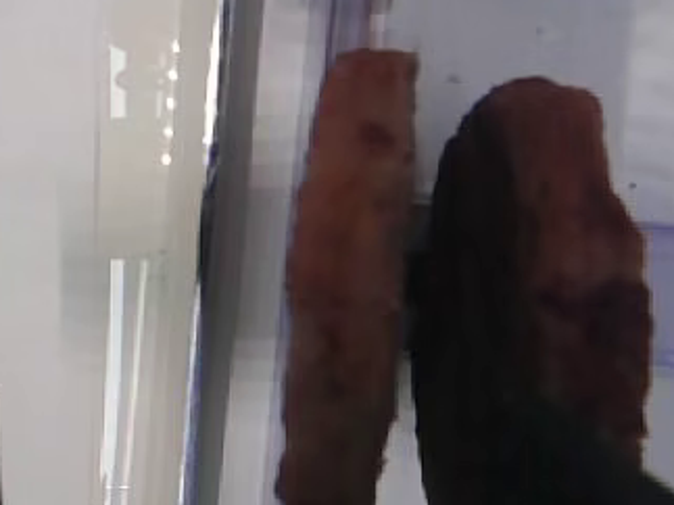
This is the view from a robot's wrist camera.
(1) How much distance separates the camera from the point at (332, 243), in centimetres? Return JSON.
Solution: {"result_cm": 14.1}
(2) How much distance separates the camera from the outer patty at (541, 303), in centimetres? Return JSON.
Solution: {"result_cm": 14.0}
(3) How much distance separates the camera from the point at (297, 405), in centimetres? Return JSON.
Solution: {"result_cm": 14.3}
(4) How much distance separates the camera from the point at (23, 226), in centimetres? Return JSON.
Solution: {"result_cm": 22.0}
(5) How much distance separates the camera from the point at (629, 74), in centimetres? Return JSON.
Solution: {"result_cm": 22.9}
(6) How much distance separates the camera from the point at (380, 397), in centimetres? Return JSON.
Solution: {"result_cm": 14.2}
